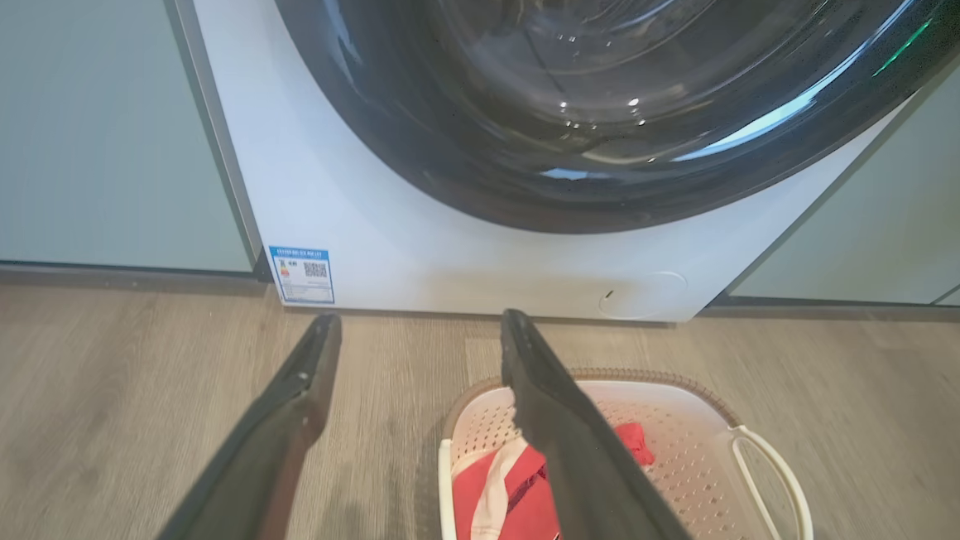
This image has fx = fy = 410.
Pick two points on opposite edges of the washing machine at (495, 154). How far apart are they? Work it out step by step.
True size ~ 60.7 cm
Endpoints: (235, 154), (861, 154)
Apparent size = 861 - 235 = 626 px
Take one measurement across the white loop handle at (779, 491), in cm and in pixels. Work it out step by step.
True size ~ 4.0 cm
Endpoints: (756, 503), (798, 482)
Apparent size = sqrt((798 - 756)**2 + (503 - 482)**2) = 47 px
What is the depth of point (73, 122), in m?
0.348
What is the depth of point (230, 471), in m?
0.064
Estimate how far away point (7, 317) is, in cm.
54.6
